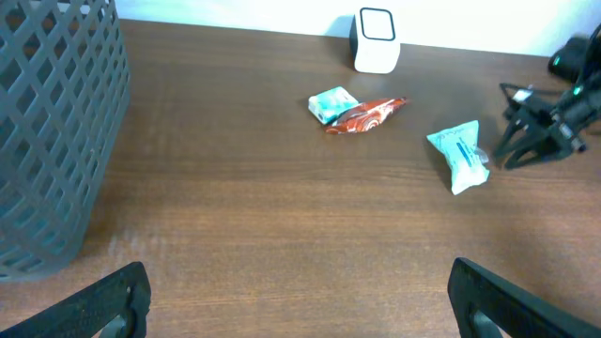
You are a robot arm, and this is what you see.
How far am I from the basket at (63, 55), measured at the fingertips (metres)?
That's about 0.316 meters.

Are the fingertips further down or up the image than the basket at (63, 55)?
In the image, the fingertips appear further down.

